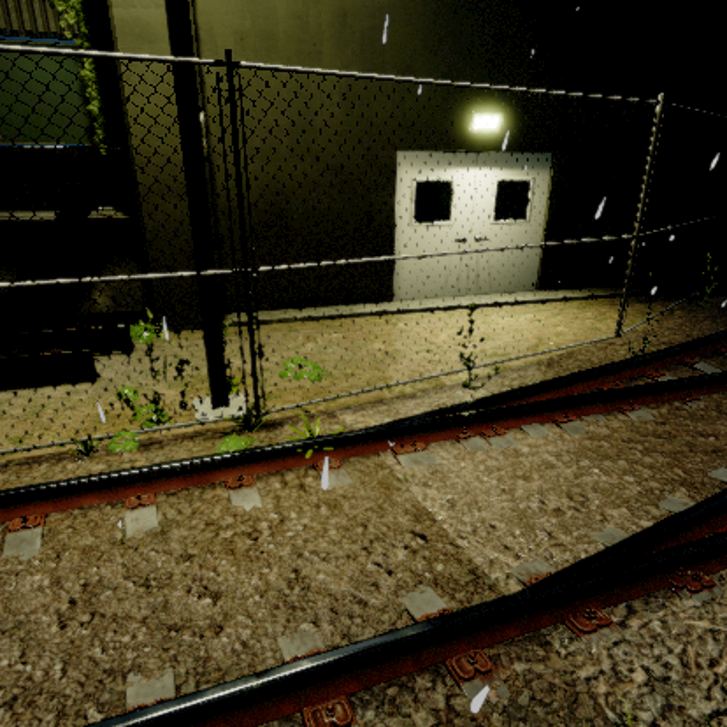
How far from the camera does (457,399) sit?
5894 mm

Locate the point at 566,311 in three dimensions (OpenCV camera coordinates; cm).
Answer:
(361, -88, 996)

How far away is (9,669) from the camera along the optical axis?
2.65 meters

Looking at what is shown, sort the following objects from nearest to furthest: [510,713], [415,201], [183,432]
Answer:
[510,713] → [183,432] → [415,201]

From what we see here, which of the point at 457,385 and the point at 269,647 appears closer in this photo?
the point at 269,647

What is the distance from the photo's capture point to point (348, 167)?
30.3 feet

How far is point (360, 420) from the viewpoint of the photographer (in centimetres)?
537

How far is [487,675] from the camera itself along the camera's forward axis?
8.35 feet

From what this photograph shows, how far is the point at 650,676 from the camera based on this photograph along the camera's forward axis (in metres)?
2.58

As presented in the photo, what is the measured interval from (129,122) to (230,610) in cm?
692

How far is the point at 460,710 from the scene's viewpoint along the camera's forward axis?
240cm

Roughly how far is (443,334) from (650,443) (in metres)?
4.14

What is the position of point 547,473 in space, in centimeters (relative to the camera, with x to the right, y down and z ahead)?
(146, 89, 438)

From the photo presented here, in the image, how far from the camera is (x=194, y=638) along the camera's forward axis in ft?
9.29

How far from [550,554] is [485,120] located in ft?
26.2

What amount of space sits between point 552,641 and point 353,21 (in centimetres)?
873

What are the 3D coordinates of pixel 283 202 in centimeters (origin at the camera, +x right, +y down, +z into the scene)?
(-124, -249, 910)

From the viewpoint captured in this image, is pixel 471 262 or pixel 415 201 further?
pixel 471 262

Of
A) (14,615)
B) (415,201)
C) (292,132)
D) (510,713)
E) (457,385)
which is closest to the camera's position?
(510,713)

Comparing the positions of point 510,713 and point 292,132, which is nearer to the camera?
point 510,713

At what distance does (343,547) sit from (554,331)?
6366 mm

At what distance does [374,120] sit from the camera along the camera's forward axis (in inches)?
359

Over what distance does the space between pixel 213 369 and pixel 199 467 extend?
1.68 metres
